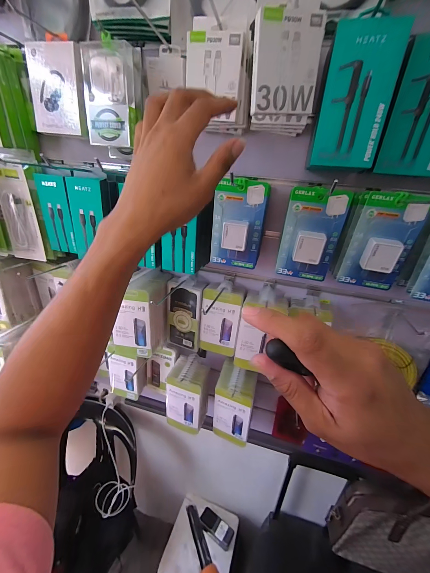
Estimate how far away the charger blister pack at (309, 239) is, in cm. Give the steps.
Endpoints: (323, 187), (304, 278)
True size ≈ 14.8 cm
Size in pixels = sqrt((323 - 304)^2 + (278 - 187)^2) = 93 px
Focal length ≈ 240 px
Distance from the camera = focal length * true size / size in pixels = 240 * 14.8 / 93 = 38.2 cm
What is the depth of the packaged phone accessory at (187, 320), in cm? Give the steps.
Endpoints: (188, 279), (183, 348)
True size ≈ 16.9 cm
Size in pixels = sqrt((188 - 183)^2 + (348 - 279)^2) = 69 px
Distance from the camera = focal length * true size / size in pixels = 240 * 16.9 / 69 = 58.8 cm
